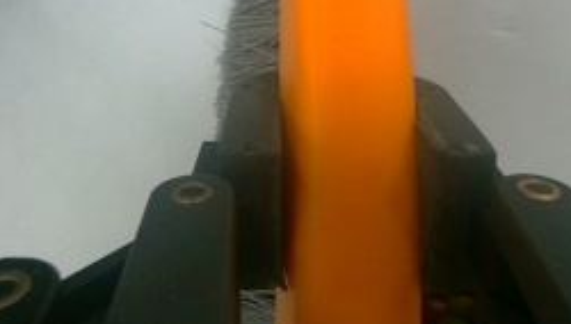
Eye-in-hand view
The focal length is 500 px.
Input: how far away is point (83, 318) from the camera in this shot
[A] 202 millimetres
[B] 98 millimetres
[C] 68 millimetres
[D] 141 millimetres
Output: C
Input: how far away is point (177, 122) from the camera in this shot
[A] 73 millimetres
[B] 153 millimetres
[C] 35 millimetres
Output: B
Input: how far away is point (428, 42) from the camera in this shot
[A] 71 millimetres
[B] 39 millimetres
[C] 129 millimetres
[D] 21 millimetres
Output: C
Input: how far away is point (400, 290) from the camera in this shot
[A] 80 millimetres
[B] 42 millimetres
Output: A
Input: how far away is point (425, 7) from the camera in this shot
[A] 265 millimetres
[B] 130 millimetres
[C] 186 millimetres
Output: B
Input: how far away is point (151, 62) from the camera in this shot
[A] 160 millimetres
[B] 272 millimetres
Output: A
